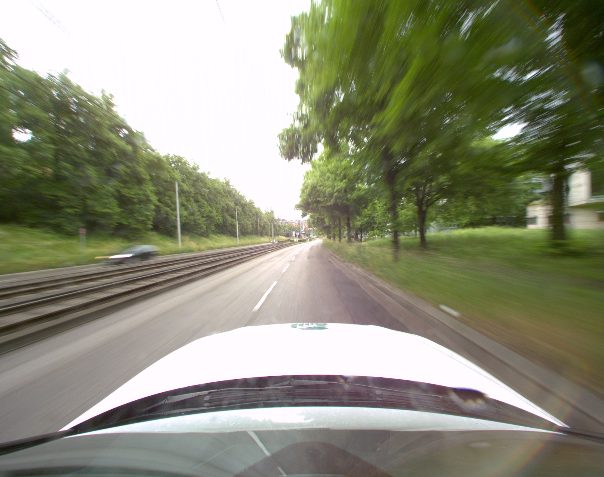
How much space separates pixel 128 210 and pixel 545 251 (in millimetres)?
37120

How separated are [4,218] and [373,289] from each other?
38.6 meters

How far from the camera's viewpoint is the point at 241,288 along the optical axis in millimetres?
7292

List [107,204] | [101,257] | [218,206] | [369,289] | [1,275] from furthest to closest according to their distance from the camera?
[218,206], [107,204], [101,257], [1,275], [369,289]

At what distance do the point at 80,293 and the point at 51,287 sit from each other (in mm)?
2340

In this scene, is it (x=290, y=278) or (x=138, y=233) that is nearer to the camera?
(x=290, y=278)

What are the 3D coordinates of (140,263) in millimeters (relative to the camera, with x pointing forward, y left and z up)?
(17654, 12946, -1993)

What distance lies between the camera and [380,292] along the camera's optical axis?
619 cm

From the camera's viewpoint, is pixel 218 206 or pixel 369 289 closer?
pixel 369 289

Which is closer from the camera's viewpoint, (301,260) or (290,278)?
(290,278)

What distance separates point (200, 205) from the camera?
4738cm

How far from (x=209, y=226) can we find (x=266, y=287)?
46998 millimetres

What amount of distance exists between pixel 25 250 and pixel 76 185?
805 cm

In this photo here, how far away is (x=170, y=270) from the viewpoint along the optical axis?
1261cm

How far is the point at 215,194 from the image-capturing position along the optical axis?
58197mm

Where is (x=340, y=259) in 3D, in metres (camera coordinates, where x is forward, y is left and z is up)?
(15.15, -2.28, -1.47)

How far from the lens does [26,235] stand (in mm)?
18587

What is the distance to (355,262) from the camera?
36.0 feet

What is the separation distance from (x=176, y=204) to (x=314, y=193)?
2616cm

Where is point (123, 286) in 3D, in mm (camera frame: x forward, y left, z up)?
(8151, 6585, -1751)

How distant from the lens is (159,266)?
15365 millimetres

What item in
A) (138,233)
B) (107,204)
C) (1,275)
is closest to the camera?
(1,275)

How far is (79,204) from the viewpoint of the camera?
22.3 meters
